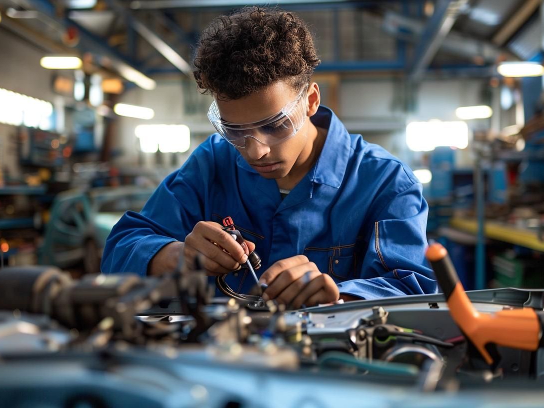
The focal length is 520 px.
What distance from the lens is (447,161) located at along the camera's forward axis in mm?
9980

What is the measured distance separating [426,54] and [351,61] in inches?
147

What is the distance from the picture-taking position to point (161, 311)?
111 cm

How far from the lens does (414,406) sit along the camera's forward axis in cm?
49

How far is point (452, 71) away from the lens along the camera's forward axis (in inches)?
425

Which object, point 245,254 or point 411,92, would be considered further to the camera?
point 411,92

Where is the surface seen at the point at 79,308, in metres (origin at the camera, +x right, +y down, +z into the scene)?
(-0.23, 0.12, 0.62)

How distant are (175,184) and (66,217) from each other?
5261 millimetres

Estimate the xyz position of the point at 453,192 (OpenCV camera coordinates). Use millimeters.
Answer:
(2987, -193, 8495)

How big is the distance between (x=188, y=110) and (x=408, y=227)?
434 inches

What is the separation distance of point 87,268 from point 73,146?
12.8 feet

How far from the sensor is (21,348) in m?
0.55

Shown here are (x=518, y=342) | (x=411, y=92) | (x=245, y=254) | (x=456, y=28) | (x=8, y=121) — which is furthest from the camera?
(x=411, y=92)

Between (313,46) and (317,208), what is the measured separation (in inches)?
18.4

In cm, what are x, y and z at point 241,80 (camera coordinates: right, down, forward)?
(-7, -30, 126)

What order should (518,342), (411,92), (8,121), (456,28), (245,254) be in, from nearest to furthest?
(518,342), (245,254), (8,121), (456,28), (411,92)

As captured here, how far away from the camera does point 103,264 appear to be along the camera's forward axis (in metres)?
1.60

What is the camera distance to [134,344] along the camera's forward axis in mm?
612

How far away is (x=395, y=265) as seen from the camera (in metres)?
1.37

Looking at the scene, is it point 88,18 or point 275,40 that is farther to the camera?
point 88,18

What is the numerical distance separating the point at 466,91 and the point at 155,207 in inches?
459

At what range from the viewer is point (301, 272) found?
109 cm

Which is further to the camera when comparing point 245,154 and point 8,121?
point 8,121
